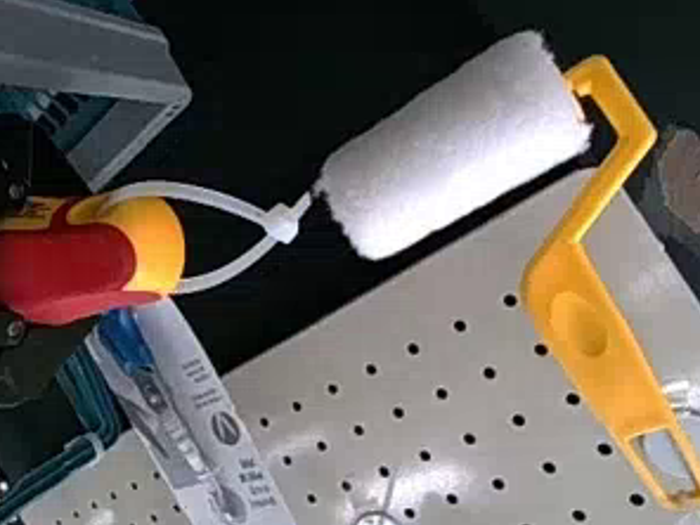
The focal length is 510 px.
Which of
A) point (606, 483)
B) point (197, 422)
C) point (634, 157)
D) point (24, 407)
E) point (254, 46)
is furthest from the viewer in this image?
point (24, 407)

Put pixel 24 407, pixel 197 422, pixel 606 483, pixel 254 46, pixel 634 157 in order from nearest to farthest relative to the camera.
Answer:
pixel 634 157 < pixel 197 422 < pixel 606 483 < pixel 254 46 < pixel 24 407

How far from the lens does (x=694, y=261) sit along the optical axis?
0.27 meters

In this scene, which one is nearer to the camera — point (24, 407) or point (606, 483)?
point (606, 483)

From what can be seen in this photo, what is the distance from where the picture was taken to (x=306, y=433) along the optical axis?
328mm

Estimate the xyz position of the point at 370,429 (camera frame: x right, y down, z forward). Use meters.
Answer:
(0.011, 0.101, 0.311)

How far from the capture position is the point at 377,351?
300 millimetres

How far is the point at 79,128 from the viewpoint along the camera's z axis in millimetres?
226

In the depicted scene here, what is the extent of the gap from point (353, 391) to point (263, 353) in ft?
0.21

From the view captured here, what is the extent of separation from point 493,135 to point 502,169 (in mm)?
11

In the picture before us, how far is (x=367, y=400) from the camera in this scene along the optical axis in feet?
1.01

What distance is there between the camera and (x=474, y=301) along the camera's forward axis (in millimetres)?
275

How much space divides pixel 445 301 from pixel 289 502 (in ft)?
0.59

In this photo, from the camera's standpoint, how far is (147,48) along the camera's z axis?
0.20 m

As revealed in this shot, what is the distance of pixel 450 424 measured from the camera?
29.3cm

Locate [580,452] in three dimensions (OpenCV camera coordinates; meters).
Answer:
(0.118, 0.098, 0.272)

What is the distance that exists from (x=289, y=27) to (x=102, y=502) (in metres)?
0.40

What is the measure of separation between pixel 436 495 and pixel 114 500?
270mm

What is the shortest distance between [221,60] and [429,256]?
18.2 centimetres

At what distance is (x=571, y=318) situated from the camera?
16.6cm

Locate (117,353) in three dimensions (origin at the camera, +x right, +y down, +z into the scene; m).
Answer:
(-0.115, 0.045, 0.243)

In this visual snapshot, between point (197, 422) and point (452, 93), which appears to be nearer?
point (452, 93)

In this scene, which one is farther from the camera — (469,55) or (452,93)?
(469,55)
